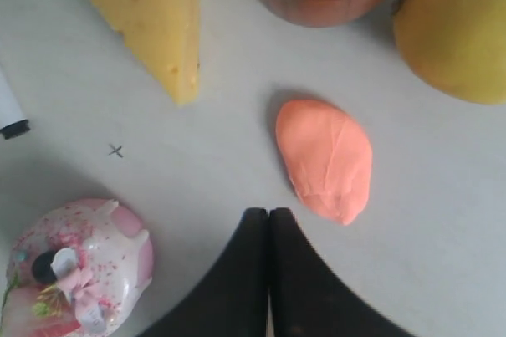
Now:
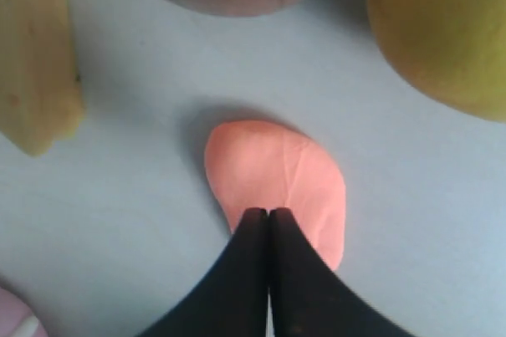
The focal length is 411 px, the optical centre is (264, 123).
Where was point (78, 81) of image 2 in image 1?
[198, 67]
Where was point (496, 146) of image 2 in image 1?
[481, 132]
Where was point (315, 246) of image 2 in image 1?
[348, 190]
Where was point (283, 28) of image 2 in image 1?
[336, 40]
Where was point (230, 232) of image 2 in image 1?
[287, 180]
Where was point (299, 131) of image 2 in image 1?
[342, 111]
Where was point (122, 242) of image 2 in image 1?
[212, 180]
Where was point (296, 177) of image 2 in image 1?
[338, 140]
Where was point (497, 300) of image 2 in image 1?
[480, 249]
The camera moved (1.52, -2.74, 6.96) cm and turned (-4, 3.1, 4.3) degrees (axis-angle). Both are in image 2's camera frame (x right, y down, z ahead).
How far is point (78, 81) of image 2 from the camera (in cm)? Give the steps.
In image 1: (198, 67)
Lens distortion: small
Without the rotation = (198, 67) rotated by (4, -3.1, -4.3) degrees = (169, 43)
Parallax in x = 169 - 78 = 91 px
Pixels from centre = 169 - 264 = -95 px
Depth = (focal length * move right - pixels from centre * move ahead) / parallax = (411 * 1.52 - (-95) * 6.96) / 91 = (624.72 - (-661.2)) / 91 = 1285.92 / 91 = 14.1 cm
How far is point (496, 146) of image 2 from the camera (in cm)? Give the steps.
In image 1: (481, 132)
Lens distortion: small
Without the rotation = (481, 132) rotated by (4, -3.1, -4.3) degrees = (453, 88)
Parallax in y = 88 - 146 = -58 px
Pixels from centre = 88 - 123 = -35 px
Depth = (focal length * move down - pixels from centre * move ahead) / parallax = (411 * (-2.74) - (-35) * 6.96) / (-58) = (-1126.14 - (-243.6)) / (-58) = -882.54 / (-58) = 15.2 cm
